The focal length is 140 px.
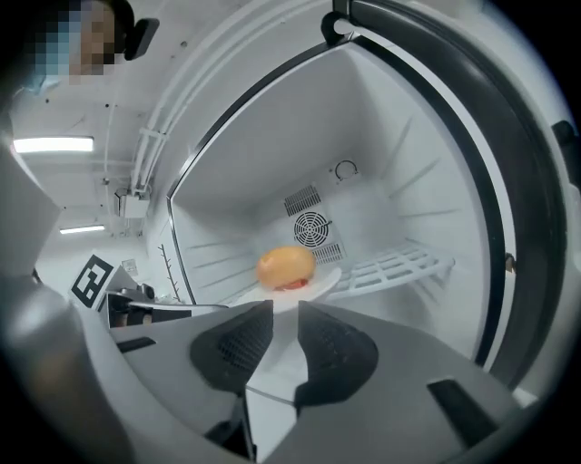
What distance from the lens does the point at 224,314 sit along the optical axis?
7.8 centimetres

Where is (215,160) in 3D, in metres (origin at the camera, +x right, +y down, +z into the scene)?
(-0.109, -0.111, 0.183)

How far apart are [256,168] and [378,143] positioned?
20.4cm

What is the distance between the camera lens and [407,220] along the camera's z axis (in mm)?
172

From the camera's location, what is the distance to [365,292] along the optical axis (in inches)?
4.60

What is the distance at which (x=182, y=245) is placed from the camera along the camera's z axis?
8.80 inches

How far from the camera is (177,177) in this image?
0.658 ft

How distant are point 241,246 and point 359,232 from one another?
28.1cm

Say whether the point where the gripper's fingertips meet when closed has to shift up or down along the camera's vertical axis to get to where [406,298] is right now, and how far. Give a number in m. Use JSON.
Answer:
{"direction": "down", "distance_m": 0.086}

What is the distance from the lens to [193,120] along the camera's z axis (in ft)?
4.36

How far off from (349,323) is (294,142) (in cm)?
24.2

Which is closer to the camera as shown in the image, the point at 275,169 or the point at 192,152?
the point at 192,152

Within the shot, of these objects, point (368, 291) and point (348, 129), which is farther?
point (348, 129)

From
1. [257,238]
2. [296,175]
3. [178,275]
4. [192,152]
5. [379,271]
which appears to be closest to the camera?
[379,271]

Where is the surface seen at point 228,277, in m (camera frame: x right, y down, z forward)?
(-0.129, 0.100, 0.281)

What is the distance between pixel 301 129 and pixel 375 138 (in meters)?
0.11

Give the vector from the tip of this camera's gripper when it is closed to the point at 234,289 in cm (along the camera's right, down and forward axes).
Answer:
(-10.9, 7.4, 17.6)

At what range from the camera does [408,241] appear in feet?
0.61

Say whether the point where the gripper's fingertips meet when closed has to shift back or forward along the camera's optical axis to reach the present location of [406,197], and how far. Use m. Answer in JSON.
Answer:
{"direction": "forward", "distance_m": 0.041}

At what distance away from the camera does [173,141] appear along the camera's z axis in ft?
5.27

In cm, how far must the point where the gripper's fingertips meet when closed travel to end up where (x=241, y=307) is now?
3.1

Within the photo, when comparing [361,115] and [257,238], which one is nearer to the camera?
[361,115]

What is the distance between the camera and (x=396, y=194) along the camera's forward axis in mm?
177

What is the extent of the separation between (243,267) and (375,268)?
28.3 centimetres

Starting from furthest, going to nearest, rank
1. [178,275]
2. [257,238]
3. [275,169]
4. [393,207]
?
[178,275] → [257,238] → [275,169] → [393,207]

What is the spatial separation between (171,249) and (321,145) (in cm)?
244.7

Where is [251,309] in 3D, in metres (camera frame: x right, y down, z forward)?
(-0.026, 0.058, 0.094)
